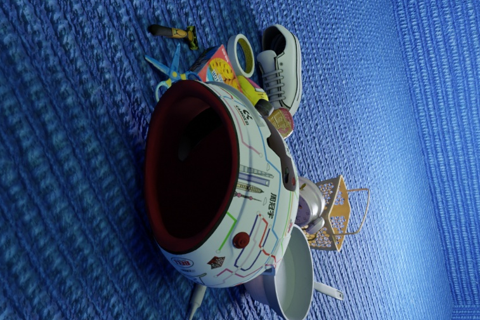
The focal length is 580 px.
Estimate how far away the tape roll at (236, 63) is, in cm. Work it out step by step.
Edges: (235, 35), (249, 77)
Actual span across the view ~ 9.7 cm
Apparent span = sqrt((249 - 235)**2 + (77 - 35)**2) = 44 px
Distance = focal length * actual span / apparent span = 580 * 9.7 / 44 = 127.9 cm
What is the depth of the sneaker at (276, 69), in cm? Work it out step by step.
Edges: (277, 24), (278, 108)
Actual span across the view ~ 19.5 cm
Apparent span = sqrt((278 - 277)**2 + (108 - 24)**2) = 84 px
Distance = focal length * actual span / apparent span = 580 * 19.5 / 84 = 134.6 cm
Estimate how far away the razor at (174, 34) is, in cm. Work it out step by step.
Edges: (149, 32), (196, 34)
Actual span across the view ~ 8.4 cm
Apparent span = sqrt((196 - 149)**2 + (34 - 32)**2) = 47 px
Distance = focal length * actual span / apparent span = 580 * 8.4 / 47 = 103.7 cm
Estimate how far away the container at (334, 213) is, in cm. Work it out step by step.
Edges: (338, 175), (338, 251)
Actual span across the view ~ 19.7 cm
Apparent span = 251 - 175 = 76 px
Distance = focal length * actual span / apparent span = 580 * 19.7 / 76 = 150.3 cm
